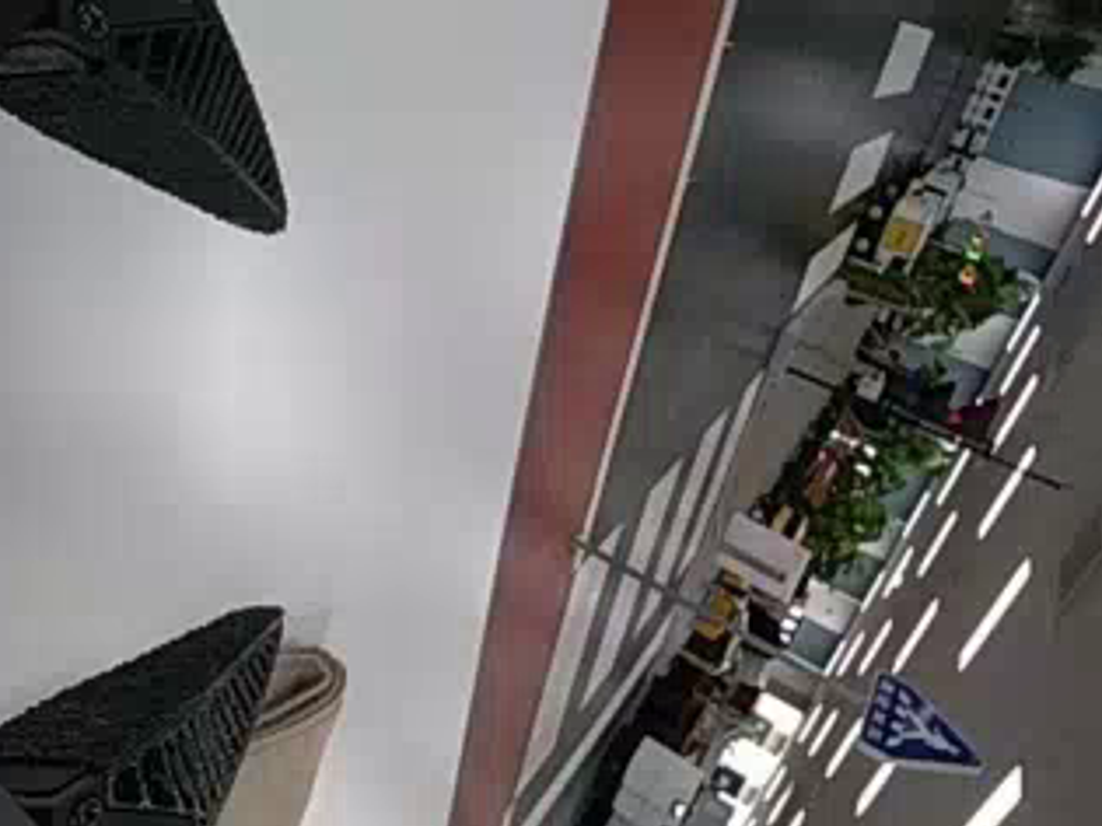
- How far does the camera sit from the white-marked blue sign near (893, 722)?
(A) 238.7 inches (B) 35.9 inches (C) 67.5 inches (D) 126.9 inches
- D
